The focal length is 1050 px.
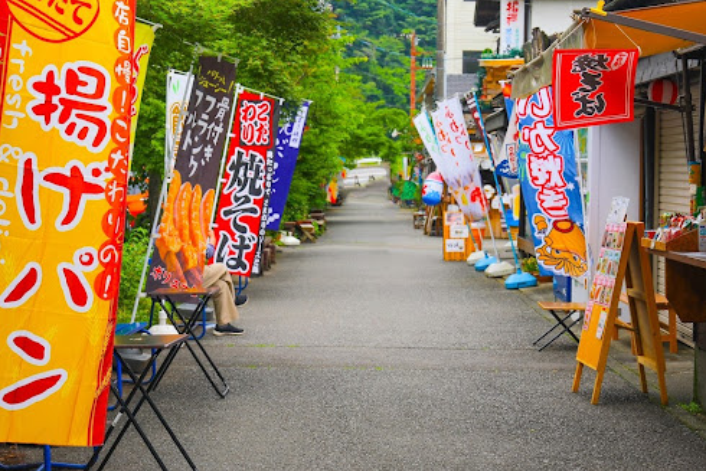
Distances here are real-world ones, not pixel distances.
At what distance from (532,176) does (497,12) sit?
935 inches

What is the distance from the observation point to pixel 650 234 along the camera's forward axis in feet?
29.5

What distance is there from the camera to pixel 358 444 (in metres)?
7.53

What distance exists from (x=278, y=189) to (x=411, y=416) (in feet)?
31.5

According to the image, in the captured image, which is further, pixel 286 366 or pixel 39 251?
pixel 286 366

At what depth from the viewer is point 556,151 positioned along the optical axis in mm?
12838

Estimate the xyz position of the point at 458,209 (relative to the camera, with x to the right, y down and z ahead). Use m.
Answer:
(2.46, -0.60, 24.44)

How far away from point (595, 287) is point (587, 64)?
195cm

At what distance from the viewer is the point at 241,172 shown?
1358 centimetres

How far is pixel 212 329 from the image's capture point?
13.5m

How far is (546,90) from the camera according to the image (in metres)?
12.9

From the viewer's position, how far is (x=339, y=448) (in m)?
7.40

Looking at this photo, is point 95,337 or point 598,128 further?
point 598,128

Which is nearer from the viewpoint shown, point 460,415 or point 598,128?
point 460,415

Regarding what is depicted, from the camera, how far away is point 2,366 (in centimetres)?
520

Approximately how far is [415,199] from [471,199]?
102 feet

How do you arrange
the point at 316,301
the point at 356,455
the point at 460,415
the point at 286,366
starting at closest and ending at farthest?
the point at 356,455, the point at 460,415, the point at 286,366, the point at 316,301

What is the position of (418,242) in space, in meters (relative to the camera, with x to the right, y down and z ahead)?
(1.96, 0.22, 31.51)

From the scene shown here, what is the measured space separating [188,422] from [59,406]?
2.98m

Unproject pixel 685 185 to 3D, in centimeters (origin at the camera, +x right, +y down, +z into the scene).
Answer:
(379, -57, 1196)

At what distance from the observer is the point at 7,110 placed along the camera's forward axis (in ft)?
17.0

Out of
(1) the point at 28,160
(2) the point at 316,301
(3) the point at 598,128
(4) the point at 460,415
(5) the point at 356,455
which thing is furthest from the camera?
(2) the point at 316,301

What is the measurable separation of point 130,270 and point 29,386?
8.32 metres
